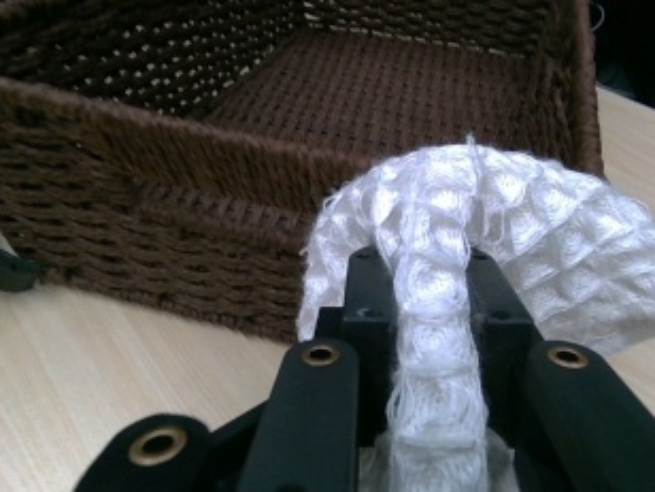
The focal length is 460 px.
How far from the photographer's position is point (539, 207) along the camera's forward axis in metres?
0.097

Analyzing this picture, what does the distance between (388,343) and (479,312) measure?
0.017 m

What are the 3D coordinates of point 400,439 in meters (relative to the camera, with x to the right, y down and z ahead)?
(0.011, 0.029, 0.069)

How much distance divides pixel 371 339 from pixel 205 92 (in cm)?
34.8

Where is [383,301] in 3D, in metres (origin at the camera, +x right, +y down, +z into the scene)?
(0.010, 0.010, 0.080)

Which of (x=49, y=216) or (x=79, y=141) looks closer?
(x=79, y=141)

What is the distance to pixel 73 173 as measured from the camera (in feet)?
0.642

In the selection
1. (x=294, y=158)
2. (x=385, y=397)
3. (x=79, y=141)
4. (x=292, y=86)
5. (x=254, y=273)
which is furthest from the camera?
(x=292, y=86)

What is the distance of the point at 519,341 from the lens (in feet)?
0.238

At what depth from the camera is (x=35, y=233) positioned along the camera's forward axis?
0.239 meters

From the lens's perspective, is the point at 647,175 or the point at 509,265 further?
the point at 647,175

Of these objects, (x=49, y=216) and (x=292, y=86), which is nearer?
(x=49, y=216)

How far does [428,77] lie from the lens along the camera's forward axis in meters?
0.425

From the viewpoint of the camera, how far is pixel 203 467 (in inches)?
2.20

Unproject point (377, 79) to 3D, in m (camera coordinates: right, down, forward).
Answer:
(0.047, -0.152, 0.422)

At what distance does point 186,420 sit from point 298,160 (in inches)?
3.81

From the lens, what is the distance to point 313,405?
0.059 meters

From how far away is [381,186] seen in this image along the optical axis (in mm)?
96

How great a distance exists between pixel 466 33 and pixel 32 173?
0.407 m

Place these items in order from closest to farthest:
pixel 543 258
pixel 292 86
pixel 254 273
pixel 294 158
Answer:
pixel 543 258 < pixel 294 158 < pixel 254 273 < pixel 292 86

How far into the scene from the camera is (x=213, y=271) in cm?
21.8

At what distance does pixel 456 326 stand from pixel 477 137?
0.312 meters
